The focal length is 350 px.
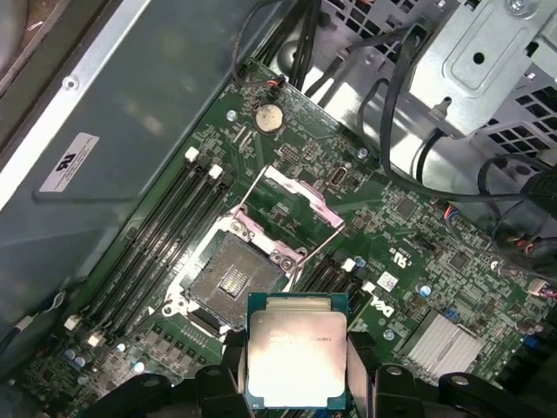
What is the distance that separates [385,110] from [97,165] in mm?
158

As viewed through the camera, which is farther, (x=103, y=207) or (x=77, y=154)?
(x=103, y=207)

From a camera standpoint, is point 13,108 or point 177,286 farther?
point 177,286

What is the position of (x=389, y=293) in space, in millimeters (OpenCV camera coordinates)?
(86, 62, 266)

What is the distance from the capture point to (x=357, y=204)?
262mm

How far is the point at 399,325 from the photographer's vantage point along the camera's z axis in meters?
0.27

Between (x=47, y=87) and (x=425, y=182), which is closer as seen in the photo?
(x=47, y=87)

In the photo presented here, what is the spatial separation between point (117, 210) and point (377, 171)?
18.8cm

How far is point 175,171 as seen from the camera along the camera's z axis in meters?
0.26

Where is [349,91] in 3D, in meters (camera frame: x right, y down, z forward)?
(0.056, -0.097, 0.272)

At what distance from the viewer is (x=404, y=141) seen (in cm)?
27.4

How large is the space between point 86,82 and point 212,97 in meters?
0.15

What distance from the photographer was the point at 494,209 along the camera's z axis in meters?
0.26

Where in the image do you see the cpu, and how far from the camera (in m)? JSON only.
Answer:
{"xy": [296, 344], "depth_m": 0.145}

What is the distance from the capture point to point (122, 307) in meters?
0.26

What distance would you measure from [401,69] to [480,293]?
0.19 m

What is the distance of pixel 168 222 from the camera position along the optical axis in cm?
25.6

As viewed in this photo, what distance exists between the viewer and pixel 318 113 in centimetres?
25.8
